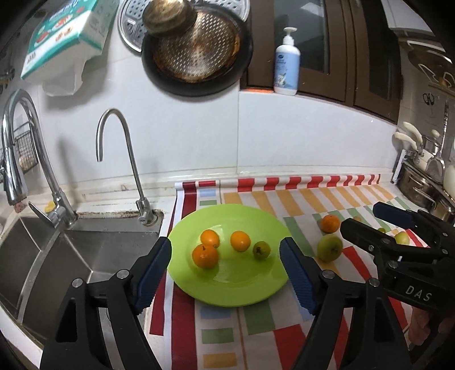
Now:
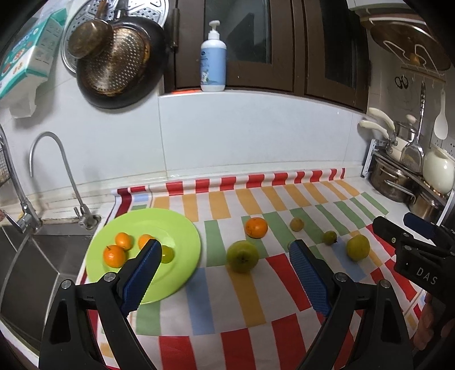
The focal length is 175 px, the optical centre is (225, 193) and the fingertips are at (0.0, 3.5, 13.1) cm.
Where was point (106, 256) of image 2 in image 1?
[197, 255]
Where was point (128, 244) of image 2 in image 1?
[217, 242]
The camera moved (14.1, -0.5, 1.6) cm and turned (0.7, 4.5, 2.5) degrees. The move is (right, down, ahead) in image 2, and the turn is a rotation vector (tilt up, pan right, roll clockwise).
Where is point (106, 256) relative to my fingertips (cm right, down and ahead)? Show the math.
Same point in image 1: (197, 255)
Lens distortion: too large to triangulate
Depth by eye ≈ 22.4 cm
Right of the camera ≈ -19.4 cm
Down from the camera ≈ 10.3 cm
From the fingertips = (right, down, depth) − fingertips = (-19.4, 10.3, 22.4) − (0.0, 3.5, 13.1) = (-19.4, 6.8, 9.3) cm
Is that point where the fingertips would close? no
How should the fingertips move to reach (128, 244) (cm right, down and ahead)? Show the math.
Same point in image 1: (217, 242)
Lens distortion: too large to triangulate
Depth by eye ≈ 26.7 cm
Right of the camera ≈ -17.3 cm
Down from the camera ≈ 9.0 cm
From the fingertips = (right, down, depth) − fingertips = (-17.3, 9.0, 26.7) − (0.0, 3.5, 13.1) = (-17.3, 5.5, 13.6) cm
Is that point where the fingertips would close? no
